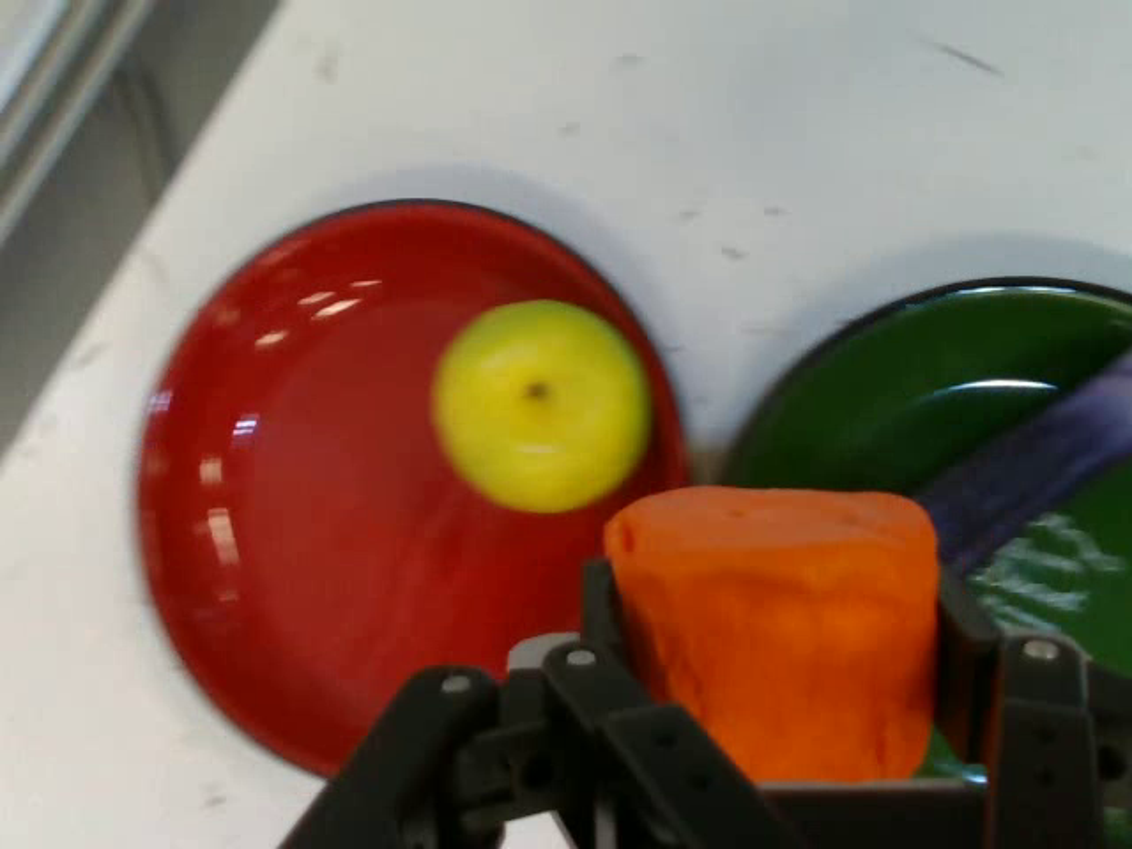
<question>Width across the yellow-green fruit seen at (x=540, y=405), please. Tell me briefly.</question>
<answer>That'd be about 0.085 m.</answer>
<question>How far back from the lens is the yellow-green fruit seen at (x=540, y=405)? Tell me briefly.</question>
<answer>Roughly 0.402 m.</answer>
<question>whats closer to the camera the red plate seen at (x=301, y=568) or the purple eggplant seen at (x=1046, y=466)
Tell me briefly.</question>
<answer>The purple eggplant is closer.</answer>
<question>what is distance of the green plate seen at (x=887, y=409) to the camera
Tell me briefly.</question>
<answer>About 0.424 m from the camera.</answer>
